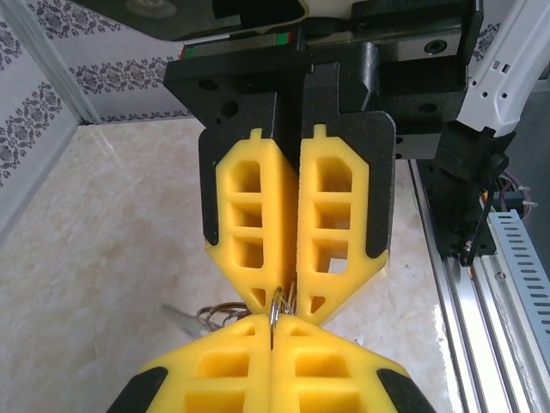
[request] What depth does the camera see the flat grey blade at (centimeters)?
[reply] 46 centimeters
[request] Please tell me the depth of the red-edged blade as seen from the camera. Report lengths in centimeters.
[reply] This photo doesn't show any red-edged blade.
